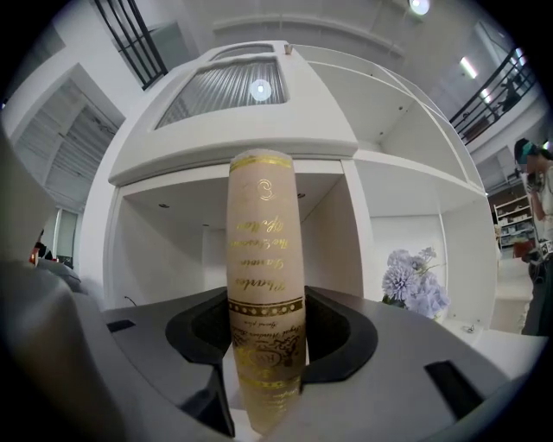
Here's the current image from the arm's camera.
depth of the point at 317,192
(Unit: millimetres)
142
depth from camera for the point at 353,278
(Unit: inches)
3.7
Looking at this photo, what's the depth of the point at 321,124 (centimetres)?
9.9
